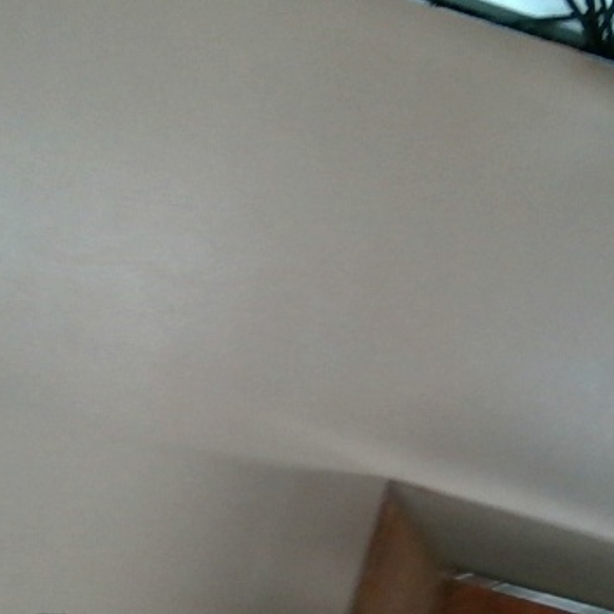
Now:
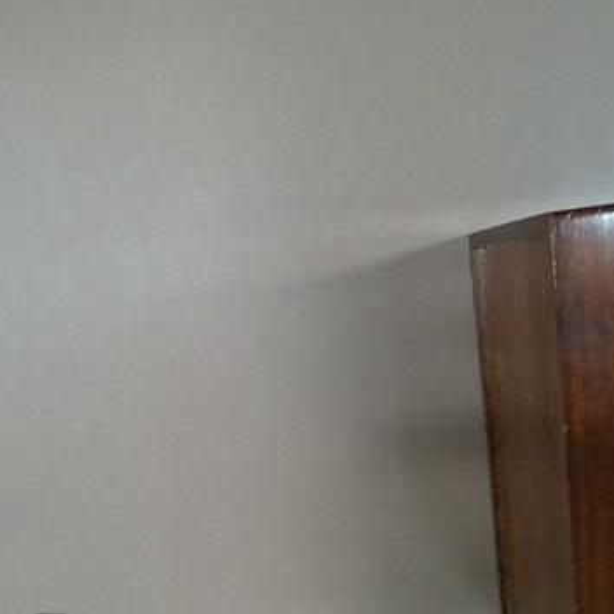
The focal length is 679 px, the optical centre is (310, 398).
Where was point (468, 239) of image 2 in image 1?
[385, 485]
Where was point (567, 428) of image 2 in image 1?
out of view
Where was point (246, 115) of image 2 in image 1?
[224, 274]
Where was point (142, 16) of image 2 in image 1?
[163, 137]
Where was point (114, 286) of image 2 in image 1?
[20, 377]
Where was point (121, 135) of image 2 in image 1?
[93, 236]
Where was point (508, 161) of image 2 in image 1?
[454, 424]
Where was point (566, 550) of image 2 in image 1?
out of view
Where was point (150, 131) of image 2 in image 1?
[124, 246]
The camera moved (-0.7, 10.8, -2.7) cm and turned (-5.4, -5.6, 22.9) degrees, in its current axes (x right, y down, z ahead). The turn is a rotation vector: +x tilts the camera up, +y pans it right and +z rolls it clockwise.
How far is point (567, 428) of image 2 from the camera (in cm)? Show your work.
In image 1: out of view, so can't triangulate
Estimated depth ≈ 36.3 cm
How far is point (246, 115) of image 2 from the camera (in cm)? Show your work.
In image 1: (224, 274)
Lens distortion: small
With the camera's turn undone = (224, 274) rotated by (5.4, 5.6, -22.9) degrees = (234, 241)
Disparity in y = 241 − 115 = 126 px
Pixels from centre = 241 − 398 = -157 px
Depth = (focal length × move down − pixels from centre × move ahead) ÷ disparity = (679 × 10.8 − (-157) × (-2.7)) ÷ 126 = (7333.2 − 423.9) ÷ 126 = 6909.3 ÷ 126 = 54.8 cm
